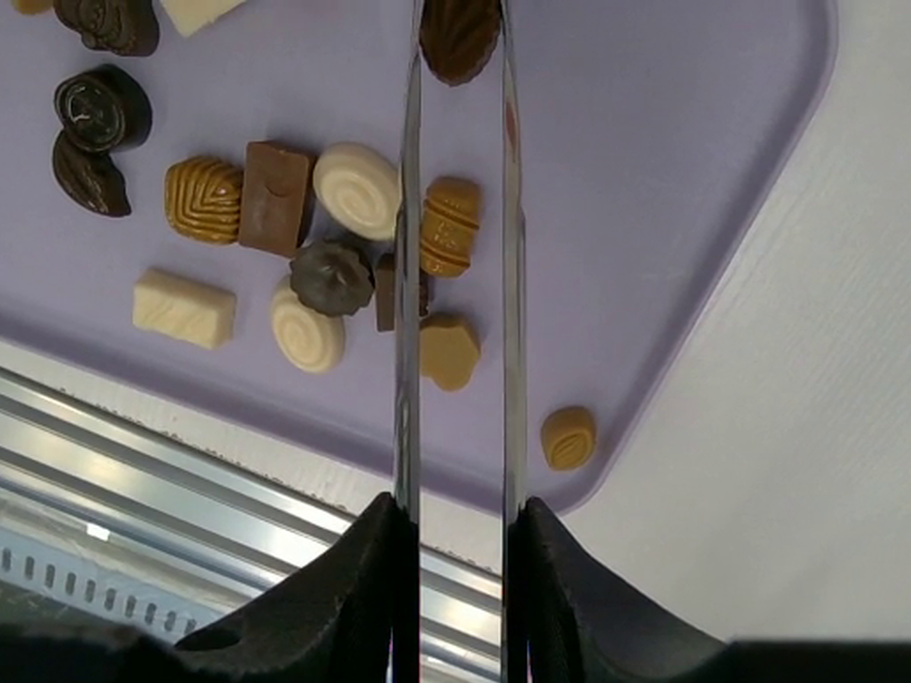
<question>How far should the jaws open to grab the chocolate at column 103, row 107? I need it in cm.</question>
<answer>2.9</answer>
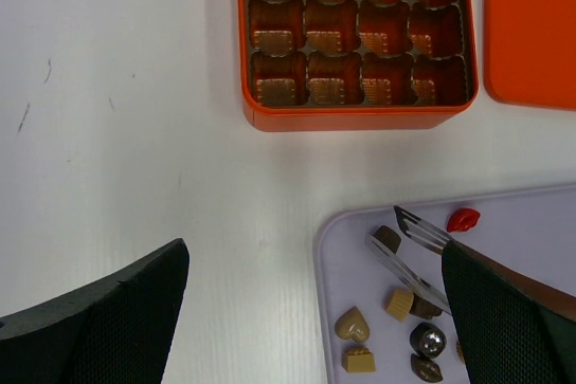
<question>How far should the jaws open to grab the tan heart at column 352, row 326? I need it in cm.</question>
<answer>2.5</answer>
